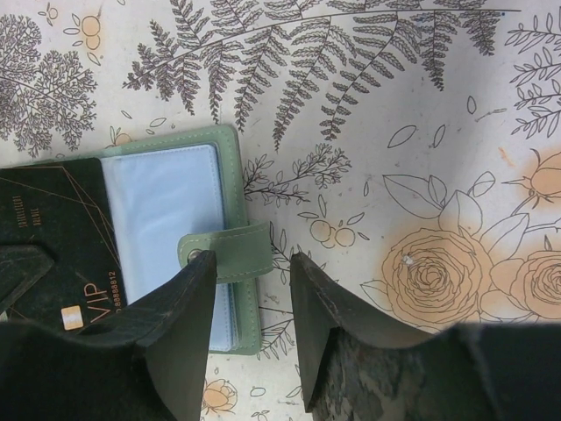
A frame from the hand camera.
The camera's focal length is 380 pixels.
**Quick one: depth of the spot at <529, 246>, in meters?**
About 0.146 meters

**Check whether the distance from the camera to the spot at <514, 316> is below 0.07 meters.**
No

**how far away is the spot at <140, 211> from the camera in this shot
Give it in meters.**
About 0.172 meters

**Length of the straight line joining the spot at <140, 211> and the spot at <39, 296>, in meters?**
About 0.067 meters

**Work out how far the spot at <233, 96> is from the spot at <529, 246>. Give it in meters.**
About 0.131 meters

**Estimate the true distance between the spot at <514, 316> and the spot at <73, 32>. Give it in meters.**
About 0.235 meters

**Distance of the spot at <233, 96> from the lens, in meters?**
About 0.167 meters

